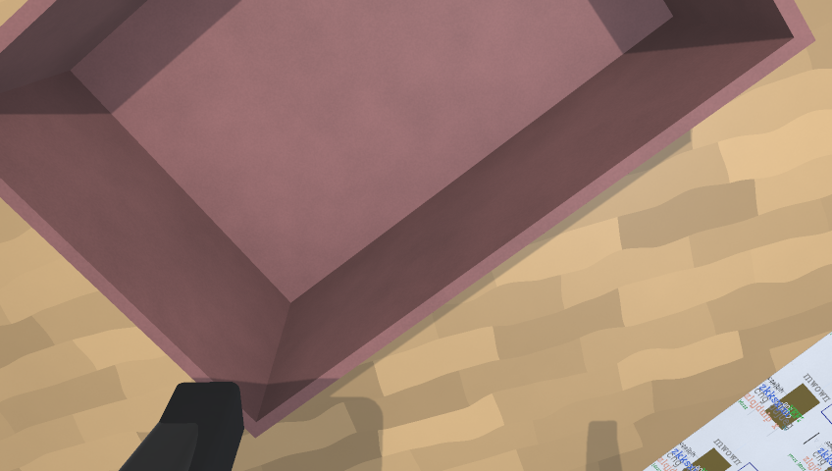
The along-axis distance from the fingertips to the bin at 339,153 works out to 18.6 centimetres.
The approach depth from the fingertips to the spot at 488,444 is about 18.6 centimetres.
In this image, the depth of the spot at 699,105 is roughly 19.7 centimetres.
